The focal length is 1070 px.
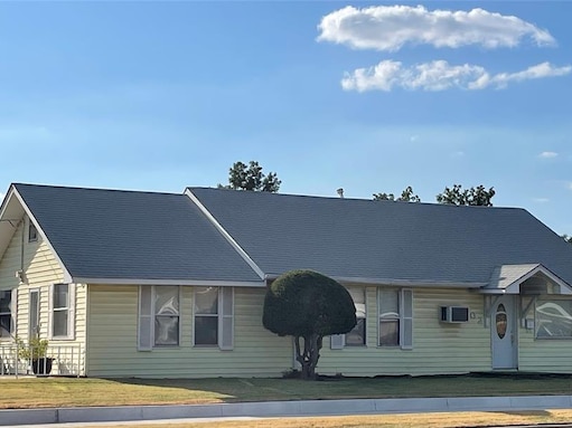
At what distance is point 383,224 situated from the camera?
32.7 metres

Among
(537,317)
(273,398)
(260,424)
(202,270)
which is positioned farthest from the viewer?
(537,317)

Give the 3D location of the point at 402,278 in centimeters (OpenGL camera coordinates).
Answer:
(317, -177, -2900)

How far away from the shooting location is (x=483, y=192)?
62.0 meters

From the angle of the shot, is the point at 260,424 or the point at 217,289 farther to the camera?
the point at 217,289

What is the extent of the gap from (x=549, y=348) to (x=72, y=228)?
14.4 meters

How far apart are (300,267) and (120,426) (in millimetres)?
11264

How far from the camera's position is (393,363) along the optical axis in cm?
2915

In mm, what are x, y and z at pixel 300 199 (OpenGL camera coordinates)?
(448, 448, -32812)

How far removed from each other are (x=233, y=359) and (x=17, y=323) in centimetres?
672

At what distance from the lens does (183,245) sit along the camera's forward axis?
2791cm

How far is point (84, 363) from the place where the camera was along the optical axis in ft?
82.6

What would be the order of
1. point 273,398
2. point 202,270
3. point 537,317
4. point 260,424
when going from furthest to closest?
point 537,317 > point 202,270 > point 273,398 > point 260,424

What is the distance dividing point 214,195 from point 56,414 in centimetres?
1381

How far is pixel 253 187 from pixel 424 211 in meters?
27.0

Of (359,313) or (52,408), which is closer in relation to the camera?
(52,408)

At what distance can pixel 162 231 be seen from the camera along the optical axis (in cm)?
2845

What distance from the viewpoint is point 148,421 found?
1849 cm

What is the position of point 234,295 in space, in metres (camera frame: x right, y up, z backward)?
(-1.31, -2.08, -27.17)

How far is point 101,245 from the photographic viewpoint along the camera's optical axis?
26456 millimetres

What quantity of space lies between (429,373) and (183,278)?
7933mm

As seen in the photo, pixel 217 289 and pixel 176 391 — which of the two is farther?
pixel 217 289

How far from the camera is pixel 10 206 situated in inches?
1163
